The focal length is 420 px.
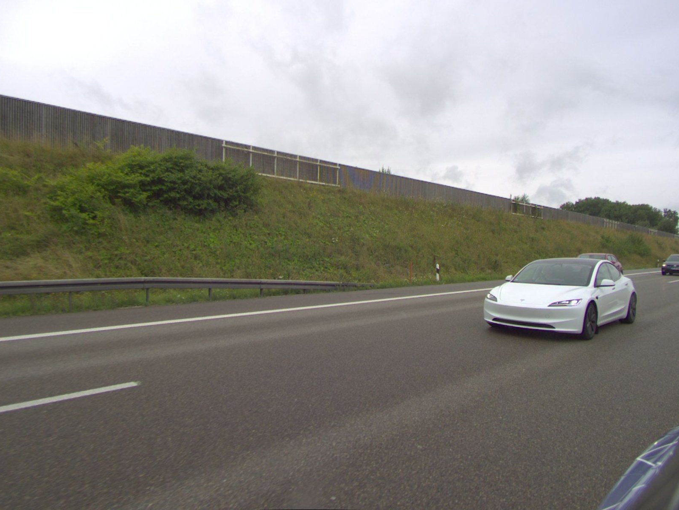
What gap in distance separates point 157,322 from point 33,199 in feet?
35.9

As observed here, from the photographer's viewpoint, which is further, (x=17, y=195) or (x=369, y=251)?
(x=369, y=251)

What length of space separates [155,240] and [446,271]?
56.7 feet

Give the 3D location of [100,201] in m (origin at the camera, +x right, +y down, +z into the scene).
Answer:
(-9.81, -2.12, 16.68)

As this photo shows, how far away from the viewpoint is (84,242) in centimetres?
1494

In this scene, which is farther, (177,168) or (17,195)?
(177,168)

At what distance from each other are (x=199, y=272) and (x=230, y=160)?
8.94 meters

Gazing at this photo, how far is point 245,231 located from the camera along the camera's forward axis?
20774mm

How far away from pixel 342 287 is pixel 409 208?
21128 millimetres

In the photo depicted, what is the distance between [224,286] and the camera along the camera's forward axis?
13.6 metres

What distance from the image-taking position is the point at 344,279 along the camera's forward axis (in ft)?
56.6

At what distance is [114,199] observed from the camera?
18.0m

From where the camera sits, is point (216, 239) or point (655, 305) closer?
point (655, 305)

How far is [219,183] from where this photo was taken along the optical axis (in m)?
21.0

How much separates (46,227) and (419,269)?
20.1m

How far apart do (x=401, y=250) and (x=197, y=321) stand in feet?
68.2

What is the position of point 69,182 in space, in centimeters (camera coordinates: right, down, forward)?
(-1130, -291, 1690)

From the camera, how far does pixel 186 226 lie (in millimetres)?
18731

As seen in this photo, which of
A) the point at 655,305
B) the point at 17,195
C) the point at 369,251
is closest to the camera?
the point at 655,305

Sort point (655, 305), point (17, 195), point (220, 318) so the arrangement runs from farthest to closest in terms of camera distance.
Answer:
point (17, 195), point (655, 305), point (220, 318)

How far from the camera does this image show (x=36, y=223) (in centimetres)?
1432

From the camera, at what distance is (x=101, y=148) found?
20.1m

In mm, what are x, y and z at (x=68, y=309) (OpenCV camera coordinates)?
(-6779, 1307, 10133)
